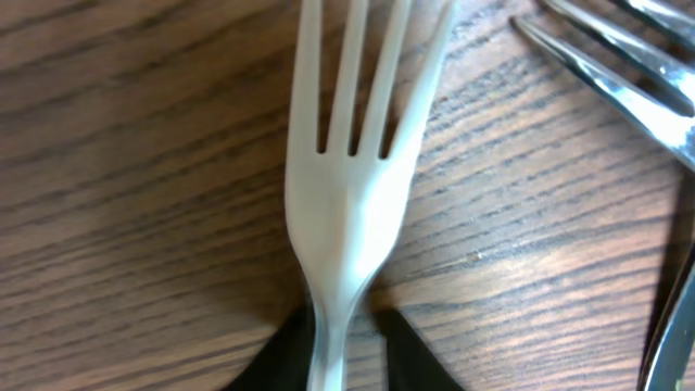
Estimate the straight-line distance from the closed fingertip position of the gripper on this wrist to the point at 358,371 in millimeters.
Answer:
21

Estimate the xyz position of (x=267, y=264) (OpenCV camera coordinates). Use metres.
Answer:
(-0.020, 0.017, 0.088)

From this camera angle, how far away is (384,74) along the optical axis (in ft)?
0.23

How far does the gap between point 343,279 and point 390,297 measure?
0.051 ft

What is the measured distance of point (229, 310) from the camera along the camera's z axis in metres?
0.09

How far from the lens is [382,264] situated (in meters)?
0.09

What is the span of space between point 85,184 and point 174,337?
1.86 inches

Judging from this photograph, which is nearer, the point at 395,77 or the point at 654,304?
the point at 395,77

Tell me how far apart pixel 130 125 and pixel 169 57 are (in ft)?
0.06

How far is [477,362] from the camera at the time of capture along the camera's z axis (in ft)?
0.34

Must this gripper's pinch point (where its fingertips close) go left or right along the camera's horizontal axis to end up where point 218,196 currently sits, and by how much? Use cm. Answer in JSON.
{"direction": "left", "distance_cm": 2.8}

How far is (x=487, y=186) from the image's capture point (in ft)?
0.26

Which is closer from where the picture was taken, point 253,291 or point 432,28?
point 432,28

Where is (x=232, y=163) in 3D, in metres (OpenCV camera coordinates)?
(-0.025, -0.007, 0.077)

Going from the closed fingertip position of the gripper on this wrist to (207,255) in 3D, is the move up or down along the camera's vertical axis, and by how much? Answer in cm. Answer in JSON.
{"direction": "up", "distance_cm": 1.9}

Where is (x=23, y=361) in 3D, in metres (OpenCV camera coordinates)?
(-0.092, 0.047, 0.100)

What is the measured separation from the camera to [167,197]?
8.0cm

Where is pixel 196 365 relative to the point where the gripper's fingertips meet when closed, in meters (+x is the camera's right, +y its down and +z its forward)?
(-0.043, 0.016, 0.007)

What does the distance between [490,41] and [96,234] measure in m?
0.10

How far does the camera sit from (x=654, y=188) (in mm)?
82

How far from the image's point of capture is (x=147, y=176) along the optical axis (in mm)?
78

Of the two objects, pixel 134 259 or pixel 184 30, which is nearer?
pixel 184 30

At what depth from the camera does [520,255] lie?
8.9 centimetres

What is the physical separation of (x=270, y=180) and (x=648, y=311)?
109 millimetres
